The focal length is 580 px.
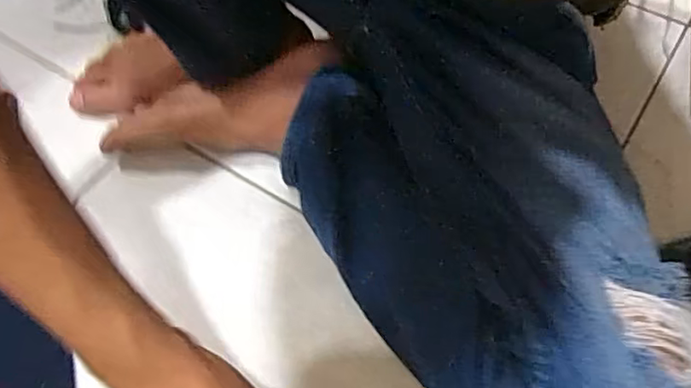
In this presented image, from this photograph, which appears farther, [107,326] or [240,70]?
[240,70]

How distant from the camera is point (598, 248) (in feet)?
1.14

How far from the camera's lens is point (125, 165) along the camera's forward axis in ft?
1.83

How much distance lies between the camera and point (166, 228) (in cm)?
52.0

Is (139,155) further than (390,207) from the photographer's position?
Yes

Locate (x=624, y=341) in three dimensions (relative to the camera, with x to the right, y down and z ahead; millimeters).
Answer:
(157, 83, 319)

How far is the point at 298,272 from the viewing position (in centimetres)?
48.6

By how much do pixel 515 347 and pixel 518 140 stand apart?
0.14 meters

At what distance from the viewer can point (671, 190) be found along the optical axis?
47.9 cm

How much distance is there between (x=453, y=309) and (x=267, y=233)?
0.641 feet

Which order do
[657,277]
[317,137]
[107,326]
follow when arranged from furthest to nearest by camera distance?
[317,137], [657,277], [107,326]

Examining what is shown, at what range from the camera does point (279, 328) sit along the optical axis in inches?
17.97

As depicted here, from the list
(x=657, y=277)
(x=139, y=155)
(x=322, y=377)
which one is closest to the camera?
(x=657, y=277)

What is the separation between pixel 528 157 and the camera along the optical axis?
383 millimetres

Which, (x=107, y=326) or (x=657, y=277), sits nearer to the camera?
(x=107, y=326)

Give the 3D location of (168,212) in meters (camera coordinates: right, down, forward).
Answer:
(-0.158, 0.017, 0.536)

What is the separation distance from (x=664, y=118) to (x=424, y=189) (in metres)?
0.28

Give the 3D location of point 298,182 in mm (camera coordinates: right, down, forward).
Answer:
(-39, -10, 488)

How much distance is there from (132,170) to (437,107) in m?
0.31

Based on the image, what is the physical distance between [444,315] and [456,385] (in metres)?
0.04

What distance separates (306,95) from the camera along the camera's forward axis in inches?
19.03

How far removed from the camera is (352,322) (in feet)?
1.49

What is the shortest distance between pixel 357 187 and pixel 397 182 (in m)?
0.04
